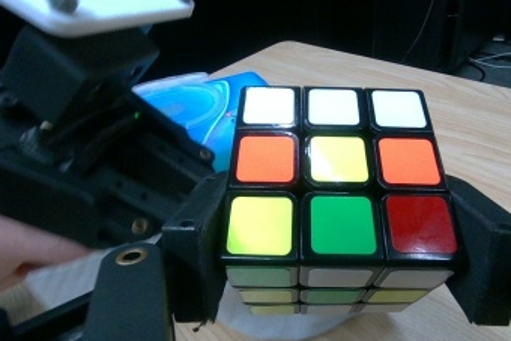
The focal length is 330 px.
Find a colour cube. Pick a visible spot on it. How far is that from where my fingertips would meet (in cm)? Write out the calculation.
Where the fingertips would meet: pixel (322, 199), depth ≈ 11.2 cm
Colour cube: pixel (343, 241), depth ≈ 6.8 cm
Forward = object depth - fingertip depth = 6.8 - 11.2 = -4.4 cm
Right of the fingertips ≈ 0.1 cm
Down from the fingertips ≈ 0.6 cm
Total distance = √(forward² + right² + down²) = √((-4.4)² + 0.1² + 0.6²) = 4.4 cm
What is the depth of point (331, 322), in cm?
20.3
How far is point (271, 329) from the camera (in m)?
0.205
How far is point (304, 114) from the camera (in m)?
0.080
